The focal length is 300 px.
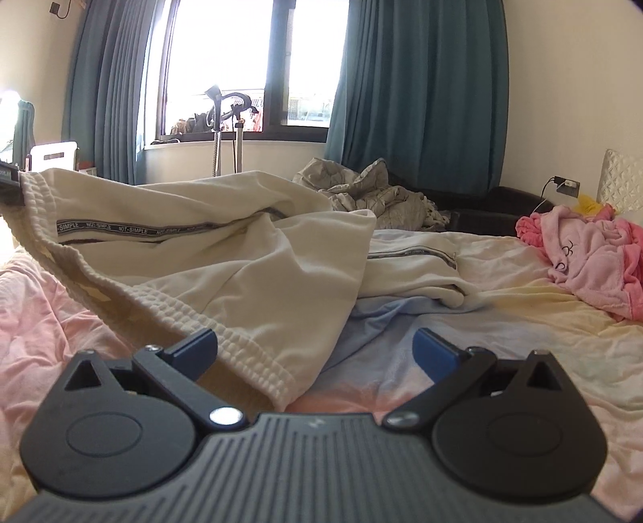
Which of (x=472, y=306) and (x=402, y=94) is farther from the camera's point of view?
(x=402, y=94)

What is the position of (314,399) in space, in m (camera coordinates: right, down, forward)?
(0.000, 0.129, 0.256)

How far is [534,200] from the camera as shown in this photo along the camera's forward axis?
4.368 ft

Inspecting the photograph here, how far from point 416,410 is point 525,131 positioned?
6.946ft

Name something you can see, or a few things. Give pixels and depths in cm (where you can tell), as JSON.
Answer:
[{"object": "pink garment", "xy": [591, 258]}, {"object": "bed", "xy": [523, 322], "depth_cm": 40.0}, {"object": "cream trousers", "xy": [225, 258]}]

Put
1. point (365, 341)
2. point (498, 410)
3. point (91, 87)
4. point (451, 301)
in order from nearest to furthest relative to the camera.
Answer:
point (498, 410) → point (365, 341) → point (451, 301) → point (91, 87)

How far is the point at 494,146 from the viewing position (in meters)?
1.71

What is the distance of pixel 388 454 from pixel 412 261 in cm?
52.0

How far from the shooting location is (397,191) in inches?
52.03

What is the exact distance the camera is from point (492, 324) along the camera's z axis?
39.6 centimetres

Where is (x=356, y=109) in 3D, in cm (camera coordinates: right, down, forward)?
(23.9, -86.0, 156.2)

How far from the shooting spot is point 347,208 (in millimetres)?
1307

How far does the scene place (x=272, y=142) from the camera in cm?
173.0

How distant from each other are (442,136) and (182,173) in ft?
5.44

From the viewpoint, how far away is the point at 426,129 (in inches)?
65.10

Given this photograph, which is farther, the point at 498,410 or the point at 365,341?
the point at 365,341

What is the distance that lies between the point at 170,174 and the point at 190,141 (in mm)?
264

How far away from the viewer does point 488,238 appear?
755mm
